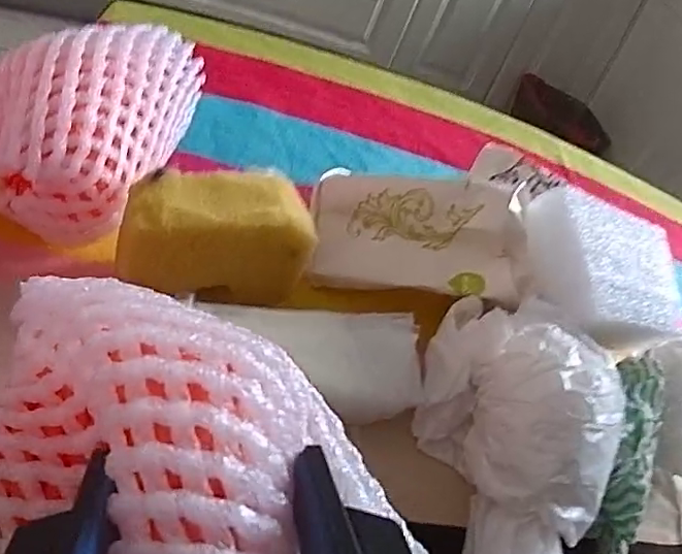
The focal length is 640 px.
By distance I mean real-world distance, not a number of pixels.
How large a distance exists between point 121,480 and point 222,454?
0.69 inches

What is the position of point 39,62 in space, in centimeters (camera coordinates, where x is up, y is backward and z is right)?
(7.9, -20.0, -10.4)

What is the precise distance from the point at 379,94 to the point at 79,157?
281 mm

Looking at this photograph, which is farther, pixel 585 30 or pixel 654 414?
pixel 585 30

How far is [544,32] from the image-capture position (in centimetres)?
163.2

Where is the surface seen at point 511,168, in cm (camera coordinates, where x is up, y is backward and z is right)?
(5.4, -30.8, 8.6)

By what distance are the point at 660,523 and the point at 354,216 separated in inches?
7.87

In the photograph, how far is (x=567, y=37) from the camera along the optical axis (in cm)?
164.0

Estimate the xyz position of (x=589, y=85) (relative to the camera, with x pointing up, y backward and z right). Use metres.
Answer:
(0.562, -1.736, 0.757)

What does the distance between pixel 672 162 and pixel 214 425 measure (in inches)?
60.43

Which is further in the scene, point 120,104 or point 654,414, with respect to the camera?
point 654,414

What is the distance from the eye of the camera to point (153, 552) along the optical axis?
0.095 metres

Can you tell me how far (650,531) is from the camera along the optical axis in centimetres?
24.7

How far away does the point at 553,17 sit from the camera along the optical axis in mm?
1599

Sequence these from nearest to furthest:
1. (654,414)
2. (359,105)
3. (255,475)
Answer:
(255,475) → (654,414) → (359,105)

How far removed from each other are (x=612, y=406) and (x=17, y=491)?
0.588 feet

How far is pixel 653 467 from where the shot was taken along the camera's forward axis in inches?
11.02

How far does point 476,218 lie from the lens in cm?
24.9

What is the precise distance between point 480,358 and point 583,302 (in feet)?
0.165

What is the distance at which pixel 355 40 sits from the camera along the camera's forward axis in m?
1.664

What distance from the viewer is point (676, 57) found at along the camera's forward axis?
138.8 cm

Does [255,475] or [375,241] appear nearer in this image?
[255,475]

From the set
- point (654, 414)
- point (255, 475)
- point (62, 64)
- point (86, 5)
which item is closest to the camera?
point (255, 475)
